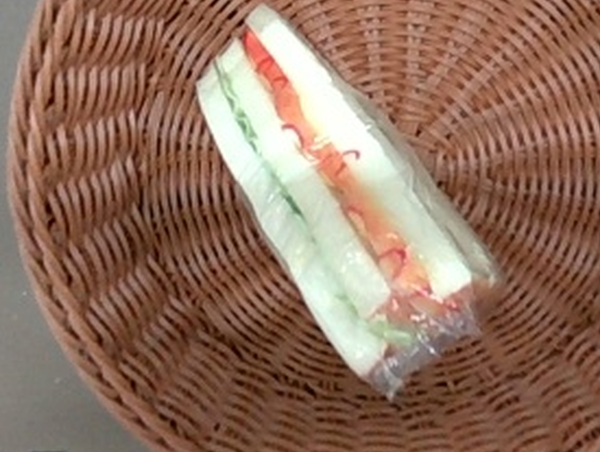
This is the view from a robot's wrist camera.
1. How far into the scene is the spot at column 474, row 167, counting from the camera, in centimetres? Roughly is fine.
Estimated at 35 cm.
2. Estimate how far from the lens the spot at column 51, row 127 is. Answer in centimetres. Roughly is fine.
It's roughly 33 cm from the lens.
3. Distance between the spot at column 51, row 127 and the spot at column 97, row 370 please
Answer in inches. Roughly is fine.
It's about 4 in.
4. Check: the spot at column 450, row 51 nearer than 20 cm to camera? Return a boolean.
false
